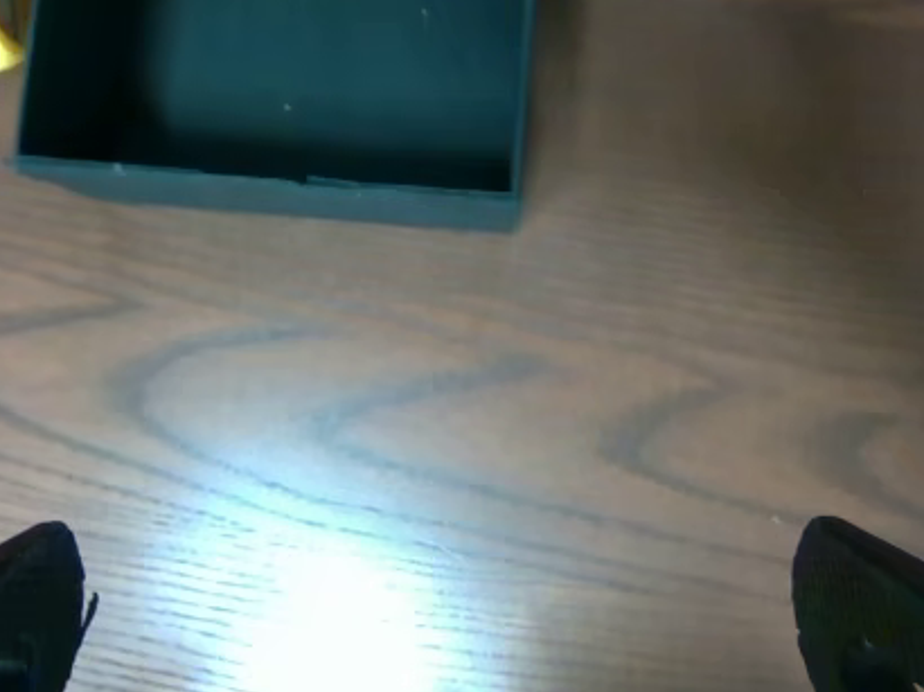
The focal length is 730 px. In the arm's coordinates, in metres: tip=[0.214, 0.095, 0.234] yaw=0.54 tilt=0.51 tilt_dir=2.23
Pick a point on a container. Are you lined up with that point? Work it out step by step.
Container: pixel (280, 57)
Spot straight below the gripper: (463, 428)
Gap right in the picture ≈ -0.089 m
Gap up in the picture ≈ 0.179 m
Picture right, in the arm's axes = (cos(yaw), sin(yaw)) = (cos(0.54), sin(0.54)) = (0.858, 0.514)
Picture up, in the arm's axes = (-sin(yaw), cos(yaw)) = (-0.514, 0.858)
Move = gap right × picture right + gap up × picture up = -0.089 × (0.858, 0.514) + 0.179 × (-0.514, 0.858) = (-0.168, 0.108) m
Goal = tip + move = (0.214, 0.095) + (-0.168, 0.108) = (0.046, 0.203) m
Distance to move = √((-0.168)² + 0.108²) = 0.200 m
Lined up (within 0.02 m)? 0.200 ≥ 0.02, so no
